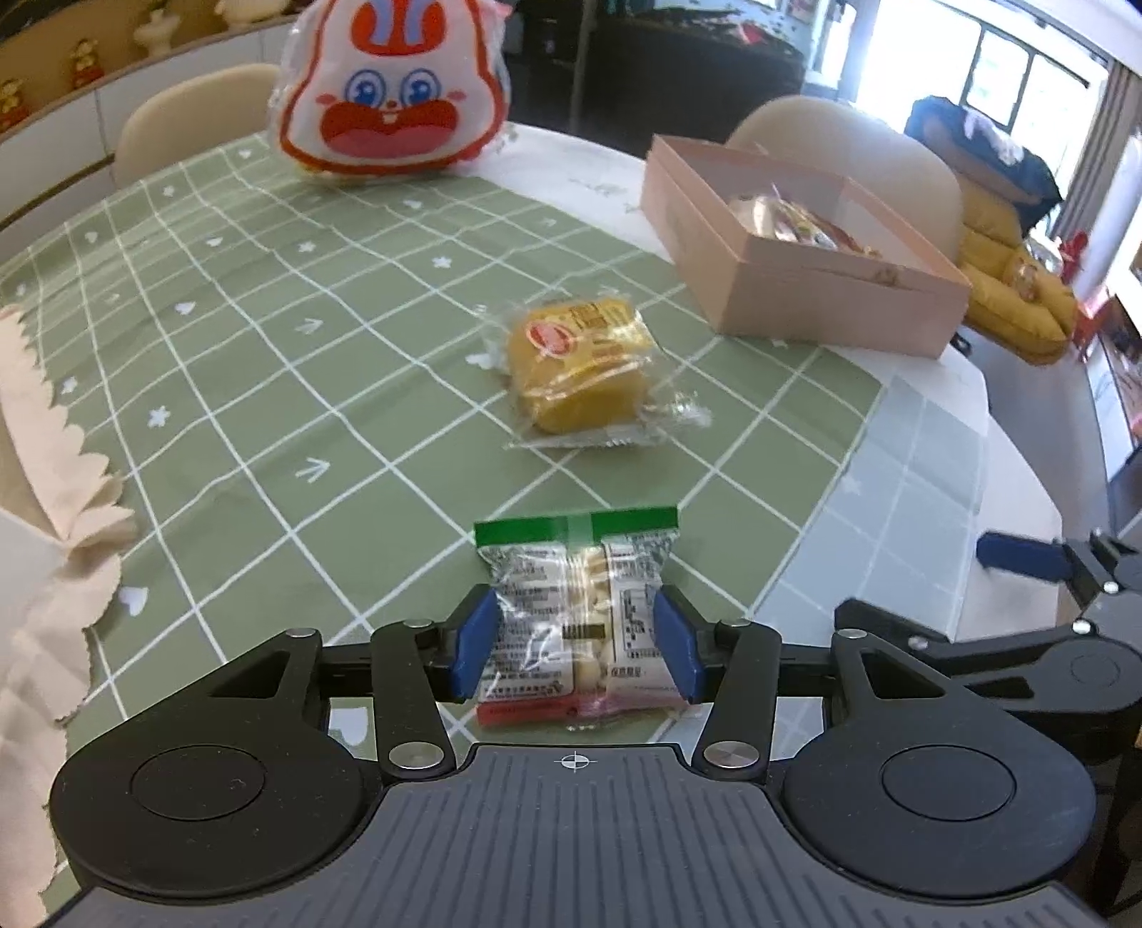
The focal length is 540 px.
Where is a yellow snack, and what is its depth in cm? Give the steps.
Position in the image: (577, 359)
Edge pixels: (511, 375), (648, 356)
Apparent size = √((648 − 511)² + (375 − 356)²) = 138 px
True size ≈ 6.0 cm
Distance from the camera = focal length × true size ÷ apparent size = 540 × 6.0 ÷ 138 = 23.5 cm
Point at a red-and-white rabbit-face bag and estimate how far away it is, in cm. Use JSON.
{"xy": [386, 85], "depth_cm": 34.5}
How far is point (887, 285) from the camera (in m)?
0.28
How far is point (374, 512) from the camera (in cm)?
19.8
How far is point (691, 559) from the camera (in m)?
0.20
